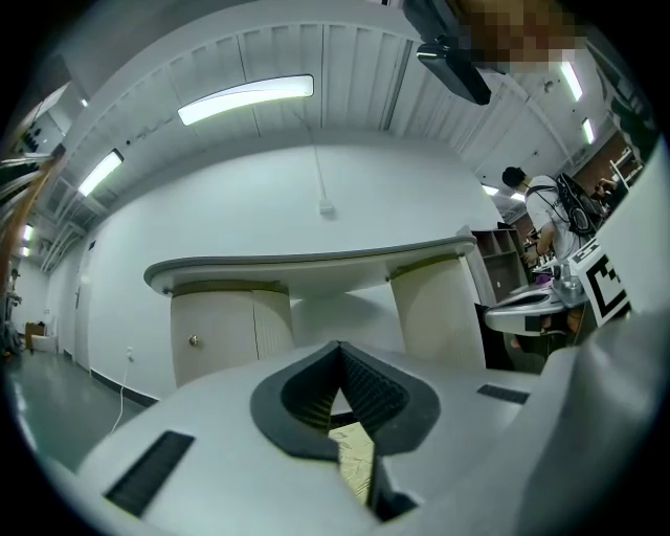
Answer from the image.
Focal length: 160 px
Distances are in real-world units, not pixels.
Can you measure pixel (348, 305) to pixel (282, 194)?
roughly 34.1in
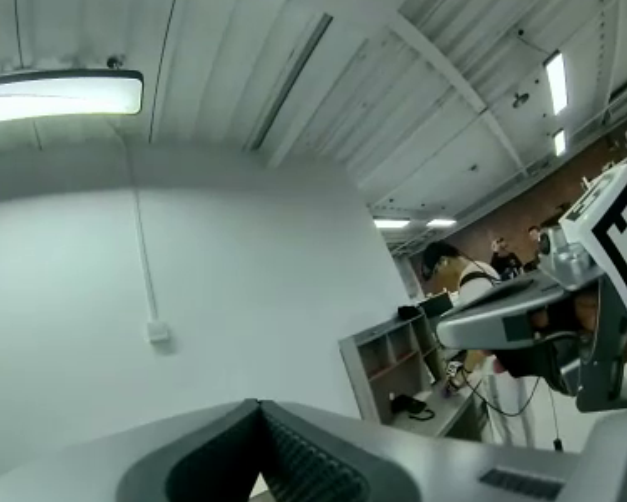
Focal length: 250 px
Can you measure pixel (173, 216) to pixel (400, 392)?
roughly 67.2in
